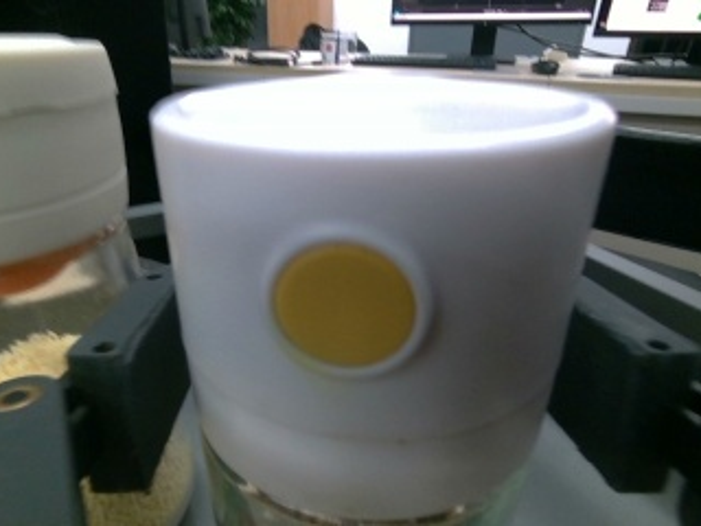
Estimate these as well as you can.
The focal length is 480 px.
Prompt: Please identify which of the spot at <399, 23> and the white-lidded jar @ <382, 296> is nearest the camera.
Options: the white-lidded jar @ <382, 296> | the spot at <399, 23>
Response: the white-lidded jar @ <382, 296>

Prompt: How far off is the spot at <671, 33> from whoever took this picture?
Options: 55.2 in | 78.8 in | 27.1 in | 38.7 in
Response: 55.2 in

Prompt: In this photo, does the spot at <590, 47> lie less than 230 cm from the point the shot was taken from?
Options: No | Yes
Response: Yes

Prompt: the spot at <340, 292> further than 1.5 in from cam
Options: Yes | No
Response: Yes

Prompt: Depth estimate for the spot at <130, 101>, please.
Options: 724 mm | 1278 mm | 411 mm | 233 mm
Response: 1278 mm

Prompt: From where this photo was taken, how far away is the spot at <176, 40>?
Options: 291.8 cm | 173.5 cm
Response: 173.5 cm

